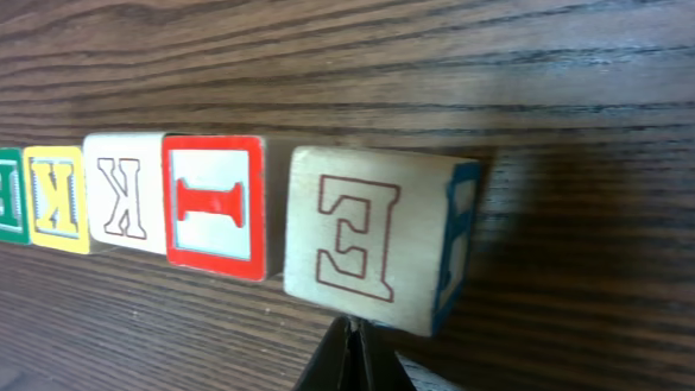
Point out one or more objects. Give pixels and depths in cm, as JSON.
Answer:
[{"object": "cream block", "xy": [126, 205], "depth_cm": 9.5}, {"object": "yellow block", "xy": [57, 199], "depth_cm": 10.8}, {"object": "red-framed block", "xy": [214, 206], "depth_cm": 8.2}, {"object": "green block", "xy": [0, 196], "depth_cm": 12.3}, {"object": "pale block", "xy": [362, 243], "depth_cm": 6.8}]

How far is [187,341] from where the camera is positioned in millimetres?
135

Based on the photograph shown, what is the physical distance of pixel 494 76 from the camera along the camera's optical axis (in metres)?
0.08

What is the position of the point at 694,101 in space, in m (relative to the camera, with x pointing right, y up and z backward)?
(0.063, 0.017, -0.069)

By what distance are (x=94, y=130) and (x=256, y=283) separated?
0.296ft

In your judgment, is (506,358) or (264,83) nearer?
(506,358)

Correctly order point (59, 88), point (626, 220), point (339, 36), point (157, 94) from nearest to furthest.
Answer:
1. point (626, 220)
2. point (339, 36)
3. point (157, 94)
4. point (59, 88)

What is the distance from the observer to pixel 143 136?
91mm

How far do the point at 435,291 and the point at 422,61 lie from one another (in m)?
0.05

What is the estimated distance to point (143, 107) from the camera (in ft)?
0.44

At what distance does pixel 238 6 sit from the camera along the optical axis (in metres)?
0.11

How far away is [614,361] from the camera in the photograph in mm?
78

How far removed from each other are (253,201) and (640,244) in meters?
0.08

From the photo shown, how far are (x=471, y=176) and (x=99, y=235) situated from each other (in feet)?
0.31

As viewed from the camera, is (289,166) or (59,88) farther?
(59,88)

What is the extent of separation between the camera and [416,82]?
0.299 feet

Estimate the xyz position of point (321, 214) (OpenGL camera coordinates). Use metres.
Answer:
(-0.005, -0.003, -0.070)

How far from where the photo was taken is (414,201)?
63mm
